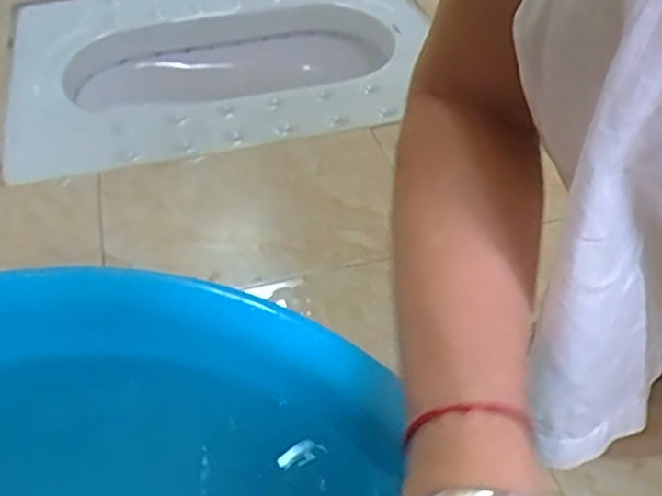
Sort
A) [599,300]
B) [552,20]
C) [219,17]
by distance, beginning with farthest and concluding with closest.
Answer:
[219,17] > [599,300] > [552,20]

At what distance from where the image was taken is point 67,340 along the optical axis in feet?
1.319

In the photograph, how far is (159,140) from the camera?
798 mm

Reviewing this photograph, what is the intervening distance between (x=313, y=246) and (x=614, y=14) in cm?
46.7

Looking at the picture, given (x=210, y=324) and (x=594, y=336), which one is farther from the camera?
(x=210, y=324)

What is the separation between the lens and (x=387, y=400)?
0.340 meters

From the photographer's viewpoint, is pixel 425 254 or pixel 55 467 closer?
pixel 425 254

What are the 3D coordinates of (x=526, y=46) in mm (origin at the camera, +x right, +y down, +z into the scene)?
(68, -70, 240)

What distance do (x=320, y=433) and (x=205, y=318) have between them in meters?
0.091

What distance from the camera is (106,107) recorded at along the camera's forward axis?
3.010 ft

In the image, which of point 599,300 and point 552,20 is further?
point 599,300

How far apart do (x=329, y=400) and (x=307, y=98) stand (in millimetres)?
569

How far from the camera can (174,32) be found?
1.014 meters

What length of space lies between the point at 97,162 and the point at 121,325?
0.551m

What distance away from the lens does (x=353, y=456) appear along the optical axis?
0.344m

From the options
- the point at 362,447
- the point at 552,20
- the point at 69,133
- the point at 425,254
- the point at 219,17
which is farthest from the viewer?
the point at 219,17

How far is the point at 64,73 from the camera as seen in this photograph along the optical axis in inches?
36.52

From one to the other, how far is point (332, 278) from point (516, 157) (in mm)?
320

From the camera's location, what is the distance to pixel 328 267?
2.067 feet

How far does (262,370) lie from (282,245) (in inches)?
11.05

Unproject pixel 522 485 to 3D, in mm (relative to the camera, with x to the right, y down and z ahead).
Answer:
(64, 79, 228)

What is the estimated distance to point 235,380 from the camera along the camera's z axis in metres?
0.381

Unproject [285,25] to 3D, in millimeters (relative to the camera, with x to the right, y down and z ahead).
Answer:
(-69, -341, 1061)
